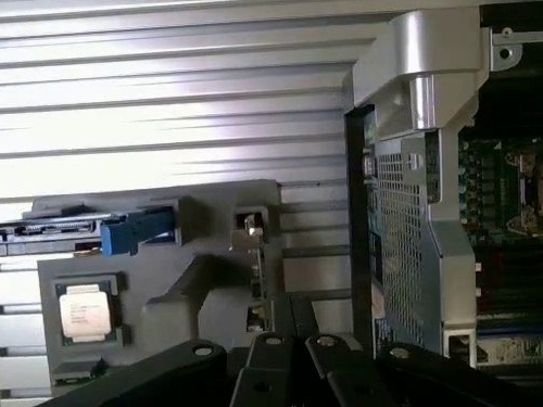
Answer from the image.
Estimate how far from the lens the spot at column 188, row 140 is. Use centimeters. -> 37.3
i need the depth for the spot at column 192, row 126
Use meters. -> 0.372
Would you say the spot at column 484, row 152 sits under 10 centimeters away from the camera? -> Nope
